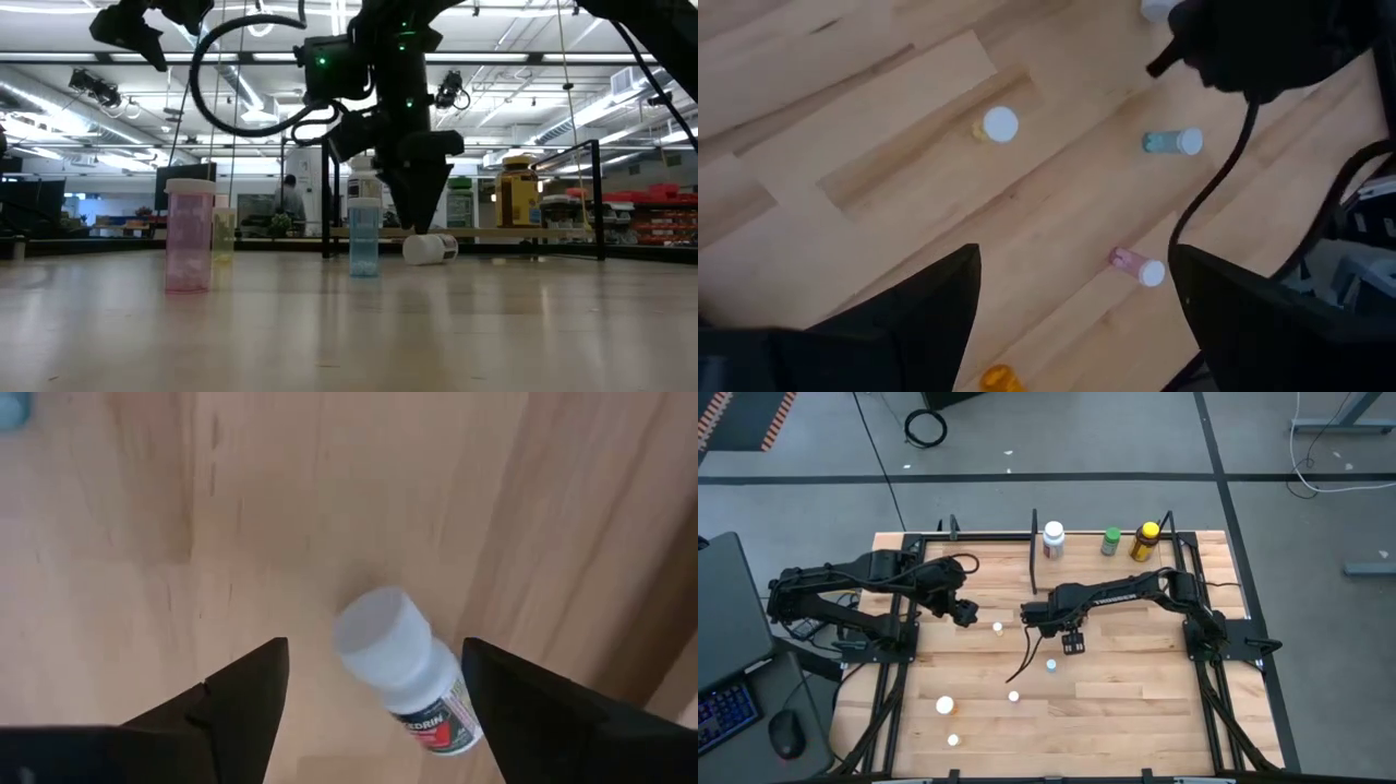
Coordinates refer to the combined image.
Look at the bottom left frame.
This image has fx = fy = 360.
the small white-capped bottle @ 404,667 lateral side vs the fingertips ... right
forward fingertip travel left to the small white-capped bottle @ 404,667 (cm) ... 1.3
